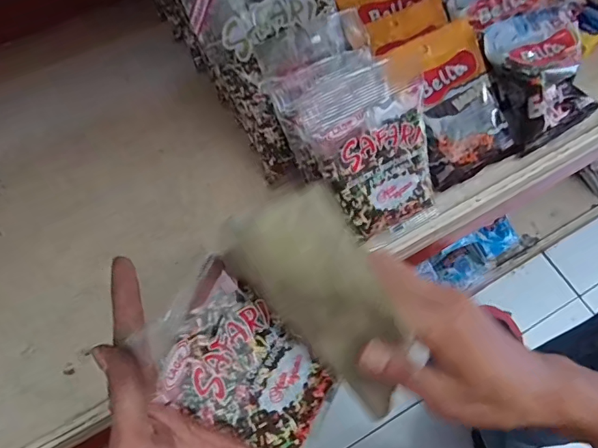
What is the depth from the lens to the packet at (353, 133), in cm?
34.2
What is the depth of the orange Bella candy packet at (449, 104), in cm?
40.4
